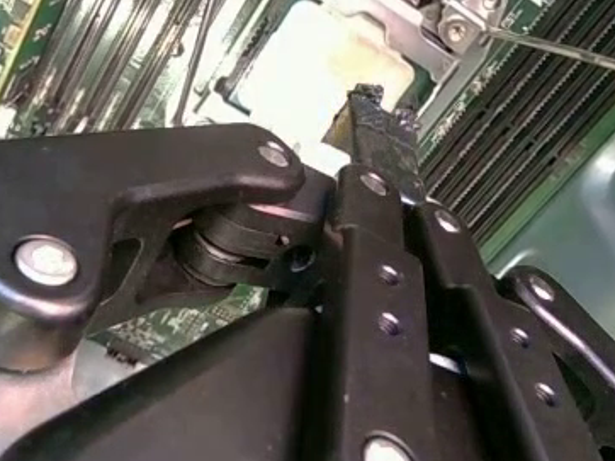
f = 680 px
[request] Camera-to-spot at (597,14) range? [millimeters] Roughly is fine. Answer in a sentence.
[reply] The distance from the camera to the spot at (597,14) is 194 millimetres.
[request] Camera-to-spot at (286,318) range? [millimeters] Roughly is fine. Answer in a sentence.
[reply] The distance from the camera to the spot at (286,318) is 87 millimetres.
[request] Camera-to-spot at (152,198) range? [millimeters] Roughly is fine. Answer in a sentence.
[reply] The distance from the camera to the spot at (152,198) is 90 millimetres.
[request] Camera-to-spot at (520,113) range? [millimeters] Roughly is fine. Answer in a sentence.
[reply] The distance from the camera to the spot at (520,113) is 212 millimetres.
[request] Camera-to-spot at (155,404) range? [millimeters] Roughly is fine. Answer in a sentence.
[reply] The distance from the camera to the spot at (155,404) is 67 millimetres.
